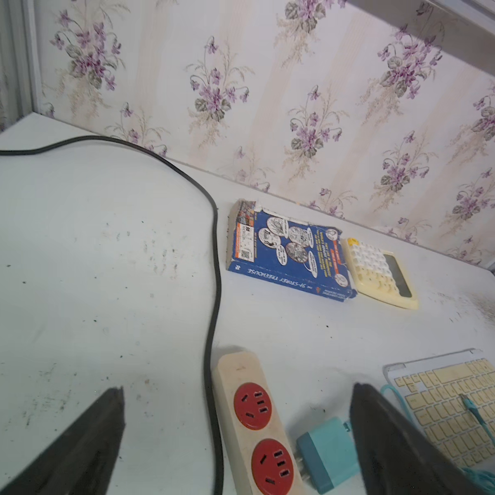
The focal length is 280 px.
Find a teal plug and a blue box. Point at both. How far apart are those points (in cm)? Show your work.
Teal plug: at (326, 447), depth ≈ 24.5 cm
Blue box: at (280, 250), depth ≈ 42.3 cm
Difference in the image plane ≈ 16.1 cm
Depth difference = 42.3 − 24.5 = 17.8 cm
Distance = √(difference in the image plane² + depth difference²) = √(16.1² + 17.8²) = 24.0 cm
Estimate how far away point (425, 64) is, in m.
0.519
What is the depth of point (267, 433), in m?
0.237
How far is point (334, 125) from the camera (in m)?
0.576
